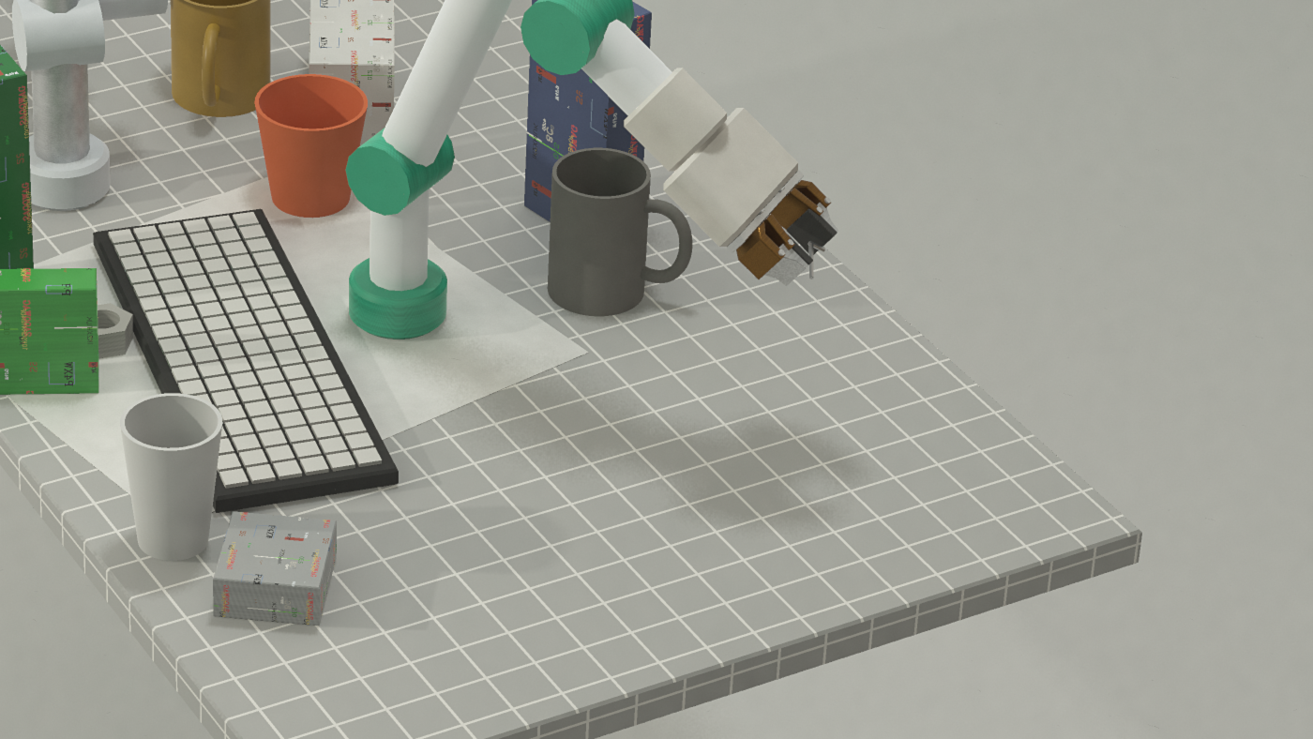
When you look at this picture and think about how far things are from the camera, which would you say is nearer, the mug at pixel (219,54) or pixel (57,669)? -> the mug at pixel (219,54)
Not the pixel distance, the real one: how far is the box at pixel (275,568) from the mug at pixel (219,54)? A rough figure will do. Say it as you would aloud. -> two feet
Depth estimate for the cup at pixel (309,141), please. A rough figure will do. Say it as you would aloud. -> eleven feet
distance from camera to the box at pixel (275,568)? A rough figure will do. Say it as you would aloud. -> ten feet
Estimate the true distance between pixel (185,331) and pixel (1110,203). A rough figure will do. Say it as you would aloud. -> six feet
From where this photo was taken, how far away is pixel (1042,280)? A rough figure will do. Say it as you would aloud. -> fifteen feet
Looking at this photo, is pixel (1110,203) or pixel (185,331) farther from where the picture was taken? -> pixel (1110,203)
